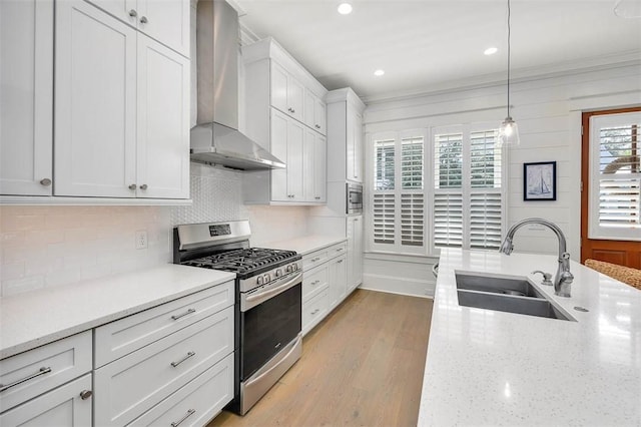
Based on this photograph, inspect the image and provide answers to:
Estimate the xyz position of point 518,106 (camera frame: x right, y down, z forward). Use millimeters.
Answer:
(2450, -1321, 3480)

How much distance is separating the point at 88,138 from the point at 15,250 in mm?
635

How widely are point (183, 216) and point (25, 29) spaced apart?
1291 mm

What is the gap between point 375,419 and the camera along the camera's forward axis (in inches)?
71.1

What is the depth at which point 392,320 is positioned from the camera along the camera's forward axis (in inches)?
129

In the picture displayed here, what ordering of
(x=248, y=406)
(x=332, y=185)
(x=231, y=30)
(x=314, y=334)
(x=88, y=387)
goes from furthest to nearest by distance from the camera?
1. (x=332, y=185)
2. (x=314, y=334)
3. (x=231, y=30)
4. (x=248, y=406)
5. (x=88, y=387)

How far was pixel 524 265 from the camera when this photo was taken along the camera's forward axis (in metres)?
2.08

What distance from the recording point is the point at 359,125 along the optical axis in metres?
4.12

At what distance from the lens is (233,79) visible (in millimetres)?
2314

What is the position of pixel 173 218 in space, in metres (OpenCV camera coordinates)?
(-1.09, 0.03, 2.08)

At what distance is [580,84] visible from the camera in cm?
323

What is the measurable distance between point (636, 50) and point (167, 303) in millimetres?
4822

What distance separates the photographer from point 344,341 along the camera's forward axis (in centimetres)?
280

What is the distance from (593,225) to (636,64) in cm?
176

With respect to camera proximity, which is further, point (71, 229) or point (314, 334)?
point (314, 334)

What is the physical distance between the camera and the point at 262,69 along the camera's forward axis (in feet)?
8.60

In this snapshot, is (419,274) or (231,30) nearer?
(231,30)

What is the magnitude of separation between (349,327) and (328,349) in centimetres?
52

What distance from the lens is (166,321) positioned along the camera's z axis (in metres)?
1.37

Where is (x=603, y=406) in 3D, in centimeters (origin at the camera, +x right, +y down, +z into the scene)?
(63, 43, 63)

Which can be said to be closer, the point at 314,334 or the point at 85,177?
the point at 85,177

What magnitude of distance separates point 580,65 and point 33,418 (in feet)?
16.6

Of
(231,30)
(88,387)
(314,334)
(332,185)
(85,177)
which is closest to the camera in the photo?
(88,387)
